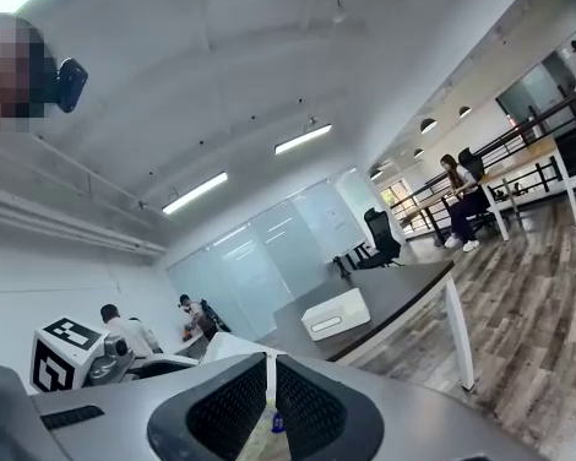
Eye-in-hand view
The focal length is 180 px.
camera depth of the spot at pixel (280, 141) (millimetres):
3966
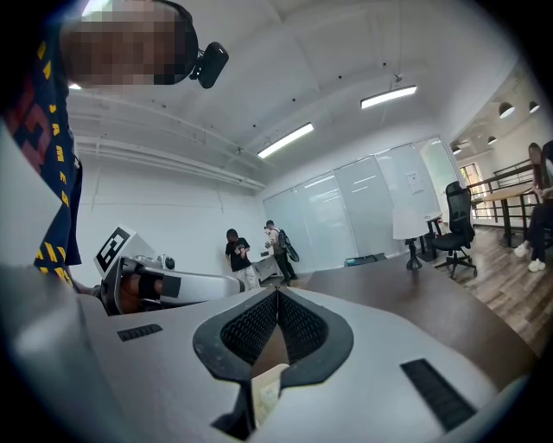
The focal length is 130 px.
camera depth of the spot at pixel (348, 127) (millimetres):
2531
